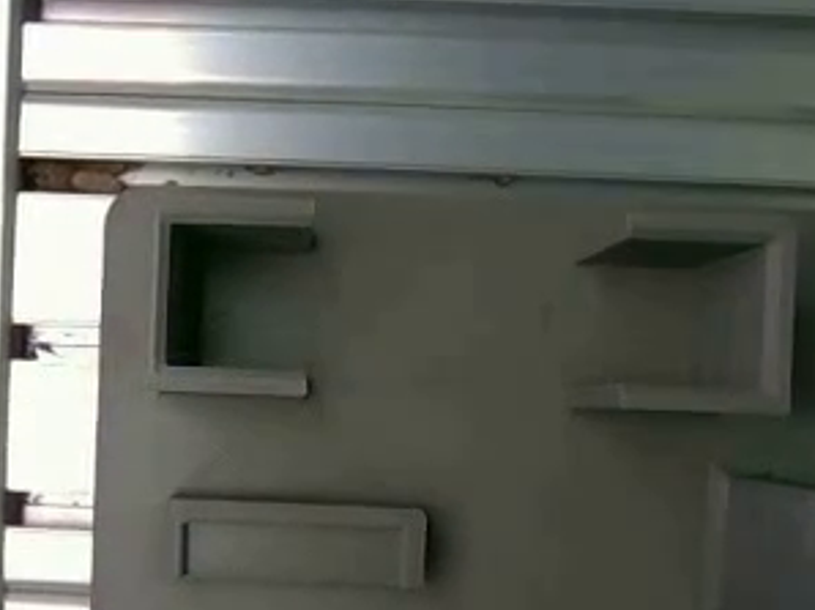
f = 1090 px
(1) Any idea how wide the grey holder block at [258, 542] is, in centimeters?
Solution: 1.8 centimeters.
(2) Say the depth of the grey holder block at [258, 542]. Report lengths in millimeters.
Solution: 242 millimeters.
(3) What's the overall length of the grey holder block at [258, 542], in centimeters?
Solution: 5.6 centimeters.
